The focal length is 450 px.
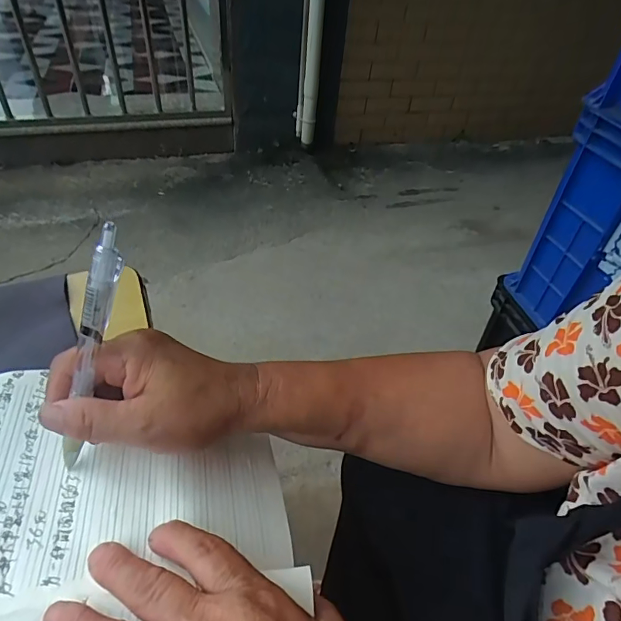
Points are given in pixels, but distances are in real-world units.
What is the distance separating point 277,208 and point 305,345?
610 millimetres

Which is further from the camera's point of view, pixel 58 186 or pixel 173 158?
pixel 173 158

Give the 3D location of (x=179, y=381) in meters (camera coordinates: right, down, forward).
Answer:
(-0.072, 0.039, 0.246)

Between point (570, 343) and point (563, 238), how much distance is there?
461 mm

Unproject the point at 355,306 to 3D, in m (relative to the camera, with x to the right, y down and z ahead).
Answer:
(0.123, -0.011, 1.211)

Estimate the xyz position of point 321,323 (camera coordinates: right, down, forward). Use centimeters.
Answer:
(2.9, 3.5, 114.3)

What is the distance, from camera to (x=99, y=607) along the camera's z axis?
0.22m

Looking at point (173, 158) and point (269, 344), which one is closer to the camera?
point (269, 344)

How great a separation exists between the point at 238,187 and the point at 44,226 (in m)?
0.64

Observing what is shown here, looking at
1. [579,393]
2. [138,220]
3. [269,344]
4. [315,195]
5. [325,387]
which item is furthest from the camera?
[315,195]

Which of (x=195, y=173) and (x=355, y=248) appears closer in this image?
(x=355, y=248)

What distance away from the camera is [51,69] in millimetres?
1974

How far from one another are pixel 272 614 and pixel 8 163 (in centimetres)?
187.4

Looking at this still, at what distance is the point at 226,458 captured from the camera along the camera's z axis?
297 millimetres

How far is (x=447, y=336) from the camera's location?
1.14 meters

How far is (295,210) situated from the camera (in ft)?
5.03

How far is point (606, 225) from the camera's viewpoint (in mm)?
560

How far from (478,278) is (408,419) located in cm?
104.5

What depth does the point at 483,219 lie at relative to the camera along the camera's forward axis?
5.119 feet

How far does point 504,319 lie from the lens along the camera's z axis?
77.6 cm

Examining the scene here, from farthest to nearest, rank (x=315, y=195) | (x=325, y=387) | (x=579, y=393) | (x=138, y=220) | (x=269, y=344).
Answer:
(x=315, y=195) → (x=138, y=220) → (x=269, y=344) → (x=325, y=387) → (x=579, y=393)

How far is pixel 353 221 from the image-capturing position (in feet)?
4.99

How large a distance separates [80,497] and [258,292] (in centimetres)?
91.4
